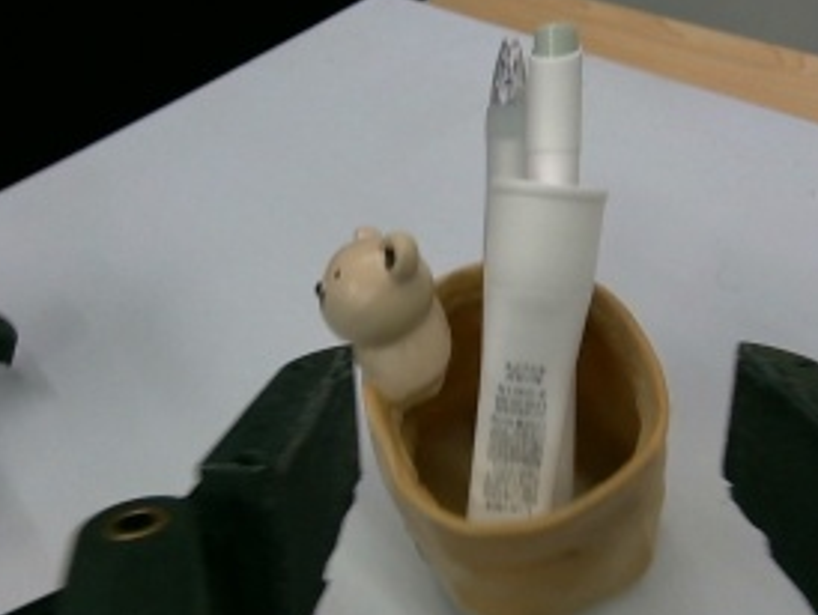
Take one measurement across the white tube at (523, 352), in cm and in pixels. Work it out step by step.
True size ≈ 2.1 cm
Edge pixels: (483, 348), (575, 358)
Size in pixels = √((575 − 483)² + (358 − 348)²) = 93 px
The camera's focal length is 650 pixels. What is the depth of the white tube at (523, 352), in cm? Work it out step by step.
Distance from the camera = focal length × true size ÷ size in pixels = 650 × 2.1 ÷ 93 = 14.7 cm
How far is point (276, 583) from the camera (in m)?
0.070
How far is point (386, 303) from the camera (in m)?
0.140
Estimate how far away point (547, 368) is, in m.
0.149
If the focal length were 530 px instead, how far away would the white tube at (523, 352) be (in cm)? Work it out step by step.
Distance from the camera = focal length × true size ÷ size in pixels = 530 × 2.1 ÷ 93 = 12.0 cm
